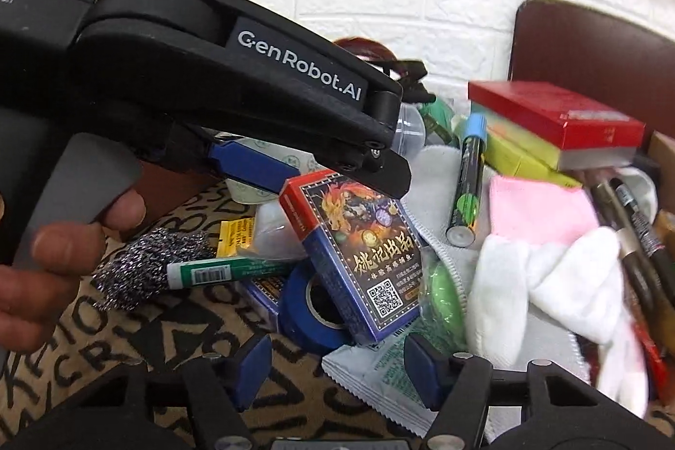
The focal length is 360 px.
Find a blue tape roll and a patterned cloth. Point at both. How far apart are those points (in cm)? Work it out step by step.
Blue tape roll: pixel (301, 324), depth ≈ 19.0 cm
Patterned cloth: pixel (185, 324), depth ≈ 21.2 cm
Gap in the image plane ≈ 7.8 cm
Depth gap = 21.2 - 19.0 = 2.2 cm
Straight-line distance = sqrt(gap in the image plane^2 + depth gap^2) = sqrt(7.8^2 + 2.2^2) = 8.1 cm
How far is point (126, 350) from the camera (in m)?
0.19
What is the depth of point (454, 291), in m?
0.17
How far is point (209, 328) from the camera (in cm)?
21.1
